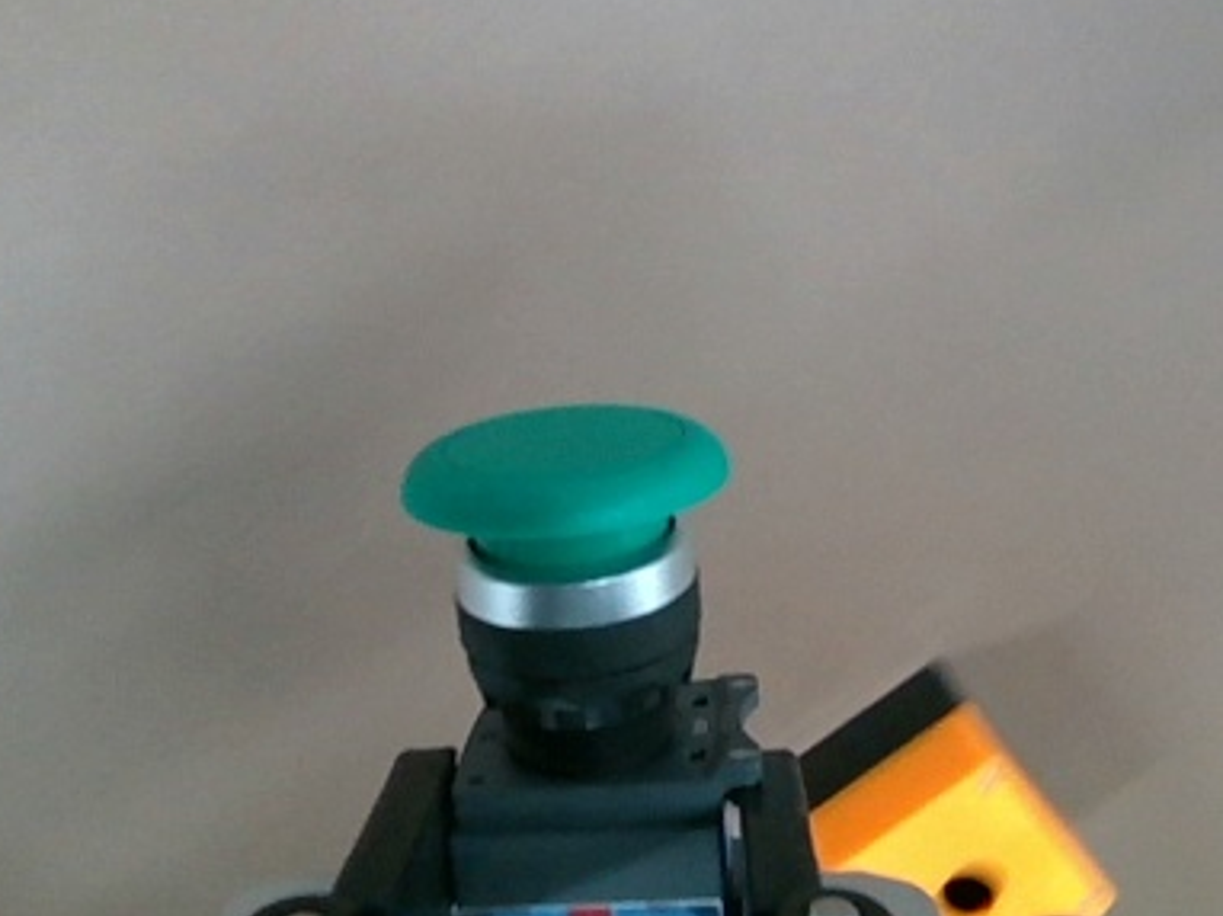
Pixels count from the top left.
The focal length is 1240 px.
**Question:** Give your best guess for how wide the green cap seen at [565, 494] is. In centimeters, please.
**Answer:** Maybe 3.5 cm.

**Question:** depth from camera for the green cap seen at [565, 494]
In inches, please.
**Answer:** Roughly 5.3 in.

